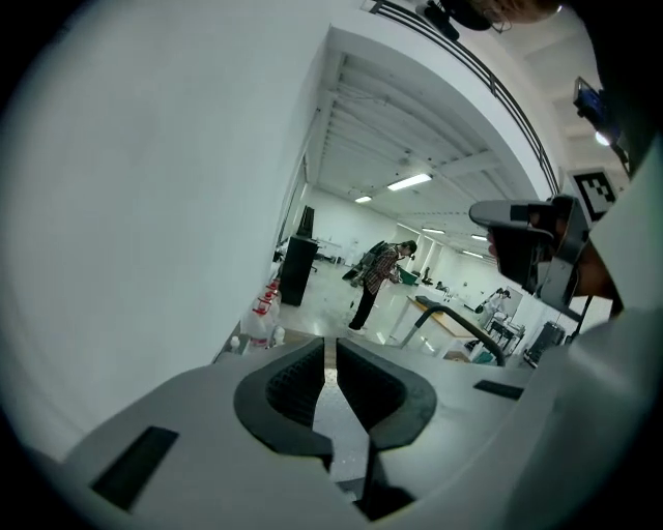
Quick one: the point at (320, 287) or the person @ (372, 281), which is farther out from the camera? the point at (320, 287)
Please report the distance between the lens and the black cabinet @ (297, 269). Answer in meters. around 2.22 m
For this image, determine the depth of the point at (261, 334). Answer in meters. around 1.23 m
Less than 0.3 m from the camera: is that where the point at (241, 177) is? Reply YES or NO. NO
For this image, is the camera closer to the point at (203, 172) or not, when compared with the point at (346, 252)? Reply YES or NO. YES
